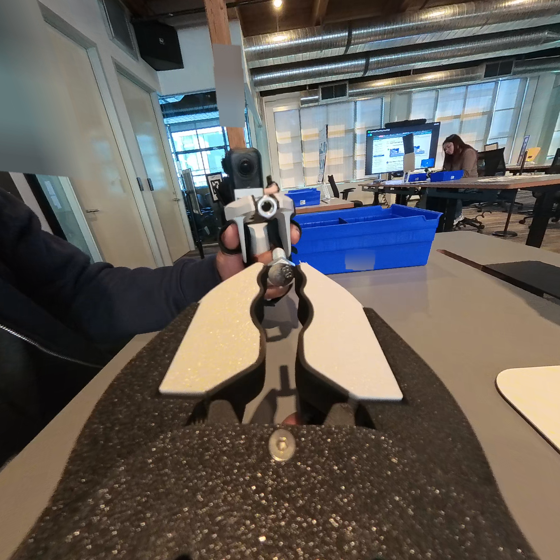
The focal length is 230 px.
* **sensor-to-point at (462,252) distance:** 1.7 feet
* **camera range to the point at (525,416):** 0.6 feet
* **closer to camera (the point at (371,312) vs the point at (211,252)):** the point at (371,312)
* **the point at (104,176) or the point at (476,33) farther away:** the point at (476,33)
